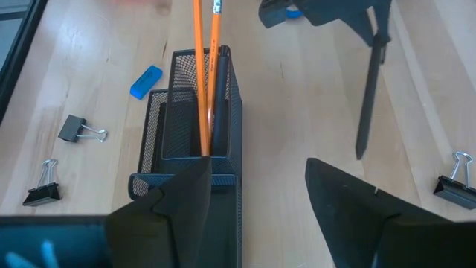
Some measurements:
Question: to point at the blue eraser how must the gripper move in left right and up down
Tell me briefly.
Answer: 129 mm to the left and 11 mm up, roughly.

Question: Should the TCP slide left or right to align with the orange pencil at (x=198, y=54)? Tell me briefly.
Answer: I'm going with left.

Question: how much further forward from the fingertips to the orange pencil at (x=198, y=54)
Tell me briefly.
Answer: 129 mm forward.

Question: Find the depth of the blue eraser. Tell me briefly.
Answer: It's roughly 330 mm from the lens.

